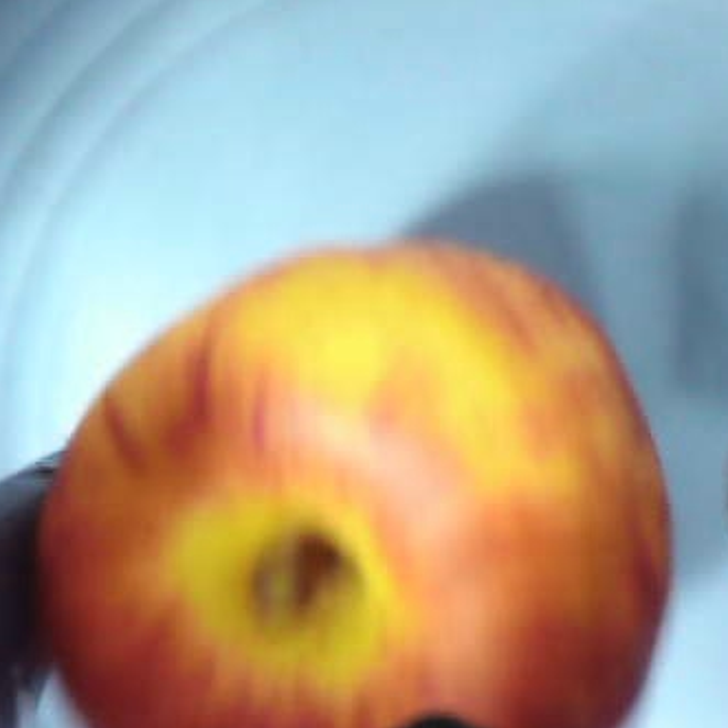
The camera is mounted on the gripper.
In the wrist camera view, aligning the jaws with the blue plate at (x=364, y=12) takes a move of 9 millimetres left and 55 millimetres up.
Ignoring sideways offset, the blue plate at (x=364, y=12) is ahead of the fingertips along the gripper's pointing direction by 42 millimetres.
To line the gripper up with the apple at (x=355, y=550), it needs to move 6 millimetres left.
